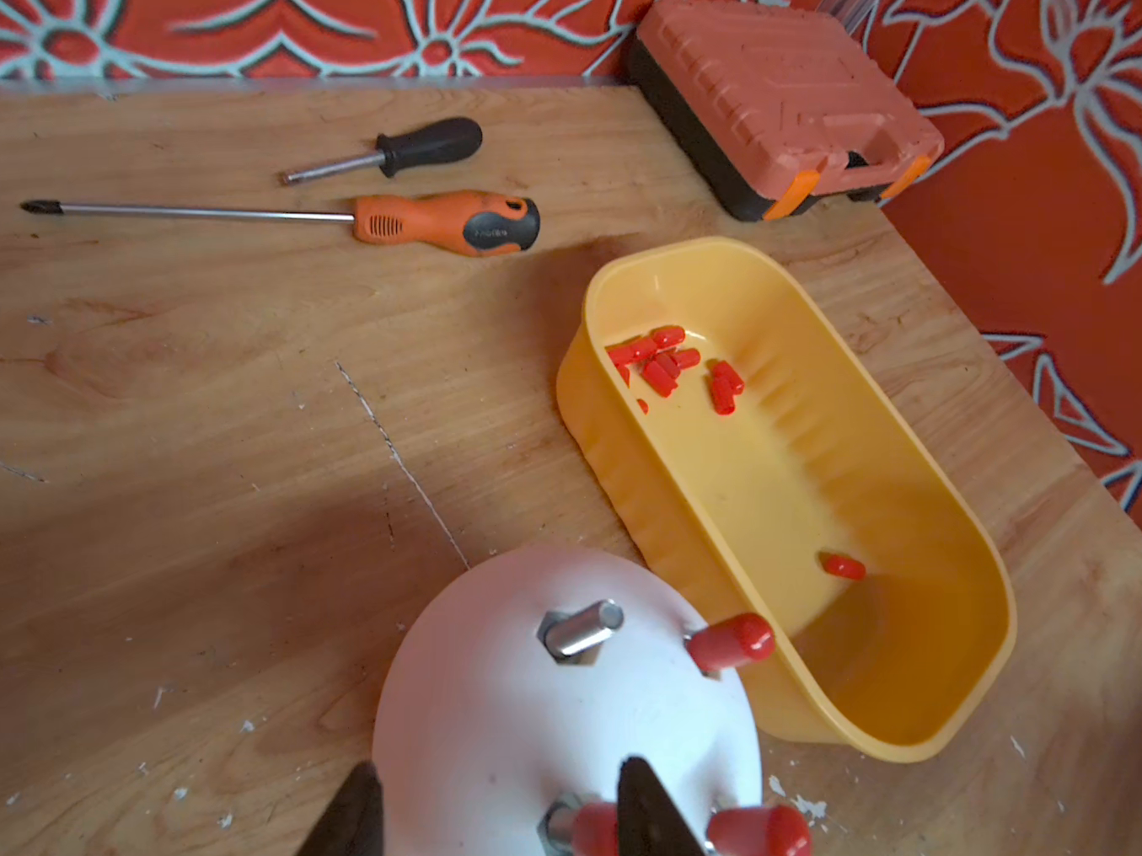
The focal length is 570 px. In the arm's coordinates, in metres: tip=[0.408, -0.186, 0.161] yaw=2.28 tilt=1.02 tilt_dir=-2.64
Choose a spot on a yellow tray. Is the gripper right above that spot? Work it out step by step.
Yellow tray: pixel (797, 478)
Going straight down, the gripper lands at: (436, 794)
Offset right in the picture ≈ 0.244 m
Offset up in the picture ≈ 0.168 m
Picture right, in the arm's axes = (cos(yaw), sin(yaw)) = (cos(2.28), sin(2.28)) = (-0.651, 0.759)
Picture up, in the arm's axes = (-sin(yaw), cos(yaw)) = (-0.759, -0.651)
Move = offset right × picture right + offset up × picture up = 0.244 × (-0.651, 0.759) + 0.168 × (-0.759, -0.651) = (-0.286, 0.076) m
Target = tip + move = (0.408, -0.186) + (-0.286, 0.076) = (0.122, -0.110) m
Length of the move = √((-0.286)² + 0.076²) = 0.296 m
Lined up (within 0.02 m)? 0.296 ≥ 0.02, so no
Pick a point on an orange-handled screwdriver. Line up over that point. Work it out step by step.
Orange-handled screwdriver: pixel (465, 222)
Going straight down, the gripper lands at: (436, 794)
Offset right in the picture ≈ 0.018 m
Offset up in the picture ≈ 0.269 m
Picture right, in the arm's axes = (cos(yaw), sin(yaw)) = (cos(2.28), sin(2.28)) = (-0.651, 0.759)
Picture up, in the arm's axes = (-sin(yaw), cos(yaw)) = (-0.759, -0.651)
Move = offset right × picture right + offset up × picture up = 0.018 × (-0.651, 0.759) + 0.269 × (-0.759, -0.651) = (-0.216, -0.161) m
Target = tip + move = (0.408, -0.186) + (-0.216, -0.161) = (0.192, -0.347) m
Length of the move = √((-0.216)² + (-0.161)²) = 0.269 m
Lined up before the move (within 0.02 m)? 0.269 ≥ 0.02, so no
